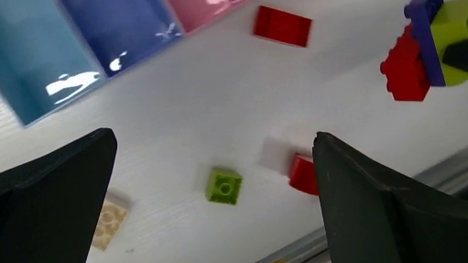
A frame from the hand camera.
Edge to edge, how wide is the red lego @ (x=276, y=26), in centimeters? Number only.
3
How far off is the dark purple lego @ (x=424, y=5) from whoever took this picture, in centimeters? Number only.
21
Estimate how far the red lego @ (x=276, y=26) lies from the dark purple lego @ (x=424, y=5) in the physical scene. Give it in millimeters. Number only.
182
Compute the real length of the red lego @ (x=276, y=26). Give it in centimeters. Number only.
6
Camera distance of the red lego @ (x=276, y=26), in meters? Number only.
0.38
